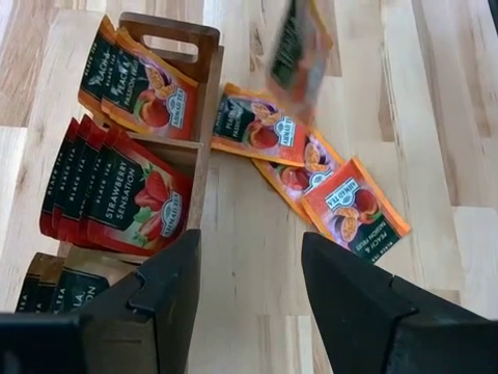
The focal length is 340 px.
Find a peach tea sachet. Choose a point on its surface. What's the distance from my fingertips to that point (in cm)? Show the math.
Where the fingertips would meet: at (259, 248), depth ≈ 11.0 cm
Peach tea sachet: at (354, 216), depth ≈ 26.5 cm
Forward = object depth - fingertip depth = 26.5 - 11.0 = 15.5 cm
Right of the fingertips ≈ 8.9 cm
Down from the fingertips ≈ 0.2 cm
Total distance = sqrt(forward^2 + right^2 + down^2) = sqrt(15.5^2 + 8.9^2 + 0.2^2) = 17.9 cm
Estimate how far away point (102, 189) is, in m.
0.188
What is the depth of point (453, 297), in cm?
26.4
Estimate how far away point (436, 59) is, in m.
0.337
